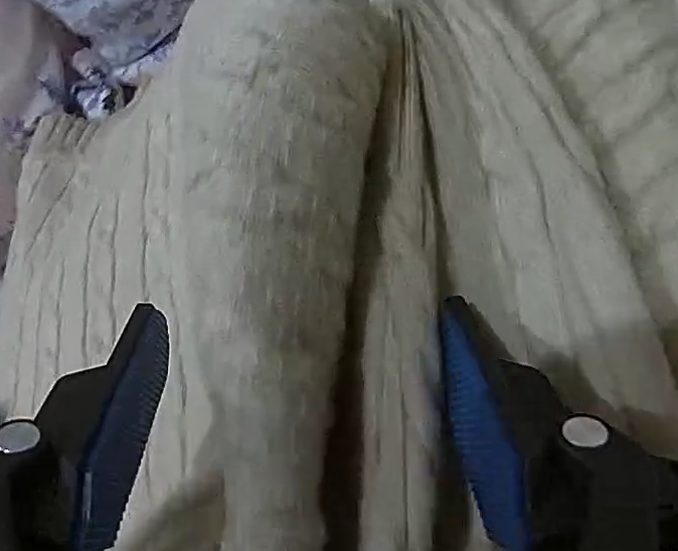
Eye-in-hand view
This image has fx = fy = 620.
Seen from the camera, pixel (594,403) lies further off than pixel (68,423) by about 22 mm.
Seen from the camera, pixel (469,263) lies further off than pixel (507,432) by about 42 mm.
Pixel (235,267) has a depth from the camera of 117 mm.
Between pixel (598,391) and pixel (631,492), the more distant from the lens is pixel (598,391).
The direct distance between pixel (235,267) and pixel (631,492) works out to 80 mm.
